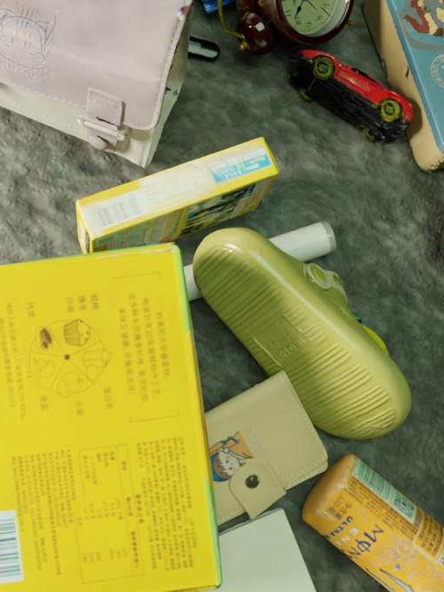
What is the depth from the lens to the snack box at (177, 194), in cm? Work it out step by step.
Edge pixels: (77, 236), (278, 168)
Actual size across the line of sight ~ 15.2 cm
Apparent size = sqrt((278 - 77)**2 + (236 - 168)**2) = 212 px
Focal length ~ 810 px
Depth = focal length * actual size / apparent size = 810 * 15.2 / 212 = 58.1 cm
